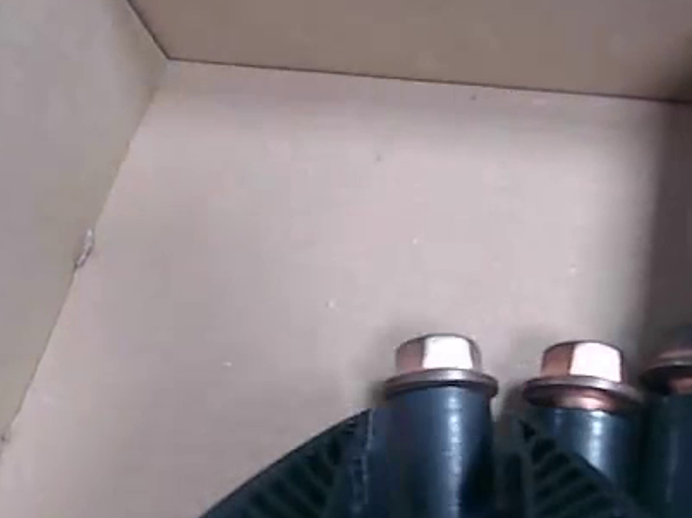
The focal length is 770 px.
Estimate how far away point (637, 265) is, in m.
0.153
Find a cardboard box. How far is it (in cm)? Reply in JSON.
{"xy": [685, 146], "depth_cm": 16.2}
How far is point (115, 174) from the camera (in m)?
0.173
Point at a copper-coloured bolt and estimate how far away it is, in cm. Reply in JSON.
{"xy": [582, 376], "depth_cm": 13.1}
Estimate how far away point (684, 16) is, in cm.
14.9
